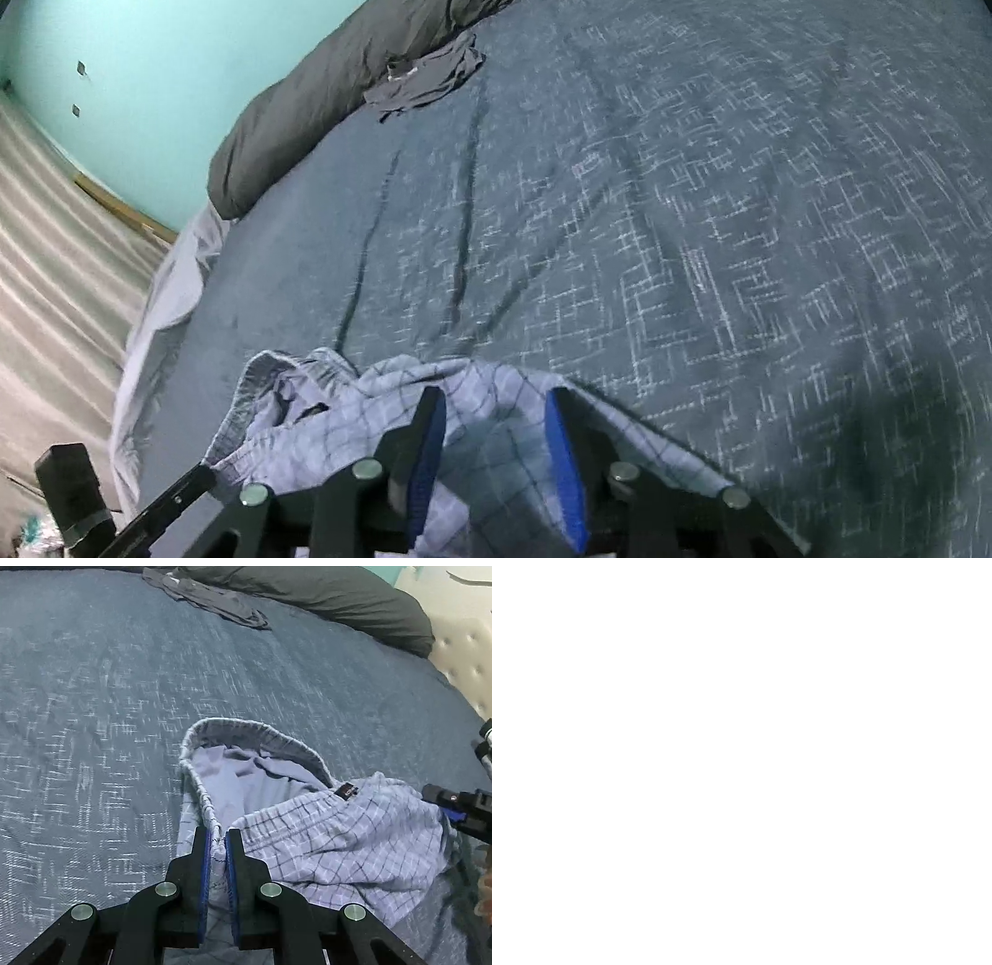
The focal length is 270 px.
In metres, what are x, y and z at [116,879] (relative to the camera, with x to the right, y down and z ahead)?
(-0.072, 0.066, 0.134)

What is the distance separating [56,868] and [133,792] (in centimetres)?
7.4

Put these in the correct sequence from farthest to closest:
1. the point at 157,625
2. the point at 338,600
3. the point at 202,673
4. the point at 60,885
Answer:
the point at 338,600 > the point at 157,625 > the point at 202,673 > the point at 60,885

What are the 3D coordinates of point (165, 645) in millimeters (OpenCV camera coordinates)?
(-100, -154, 316)

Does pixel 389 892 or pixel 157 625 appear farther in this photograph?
pixel 157 625

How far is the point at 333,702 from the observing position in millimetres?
374

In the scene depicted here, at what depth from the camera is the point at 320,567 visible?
27.70 inches

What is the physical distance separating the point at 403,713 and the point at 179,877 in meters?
0.53

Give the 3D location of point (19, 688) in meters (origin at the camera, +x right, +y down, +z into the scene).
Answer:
(-0.211, -0.074, 0.184)

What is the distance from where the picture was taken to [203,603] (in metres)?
0.48

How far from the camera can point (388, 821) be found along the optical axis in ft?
0.54

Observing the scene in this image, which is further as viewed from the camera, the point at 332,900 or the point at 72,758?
the point at 72,758

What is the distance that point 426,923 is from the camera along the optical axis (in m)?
0.19

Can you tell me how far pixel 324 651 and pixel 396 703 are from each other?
188mm

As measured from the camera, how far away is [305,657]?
18.43 inches

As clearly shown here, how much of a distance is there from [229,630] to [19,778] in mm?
399

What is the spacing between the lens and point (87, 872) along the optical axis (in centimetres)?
12.9

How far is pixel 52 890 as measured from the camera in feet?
0.37

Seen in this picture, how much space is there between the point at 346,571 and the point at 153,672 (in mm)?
878

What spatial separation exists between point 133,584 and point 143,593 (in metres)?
0.07

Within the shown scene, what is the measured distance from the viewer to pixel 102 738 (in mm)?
190

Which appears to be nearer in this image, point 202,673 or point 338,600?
point 202,673

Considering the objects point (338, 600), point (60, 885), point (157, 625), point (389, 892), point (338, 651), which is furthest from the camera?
point (338, 600)
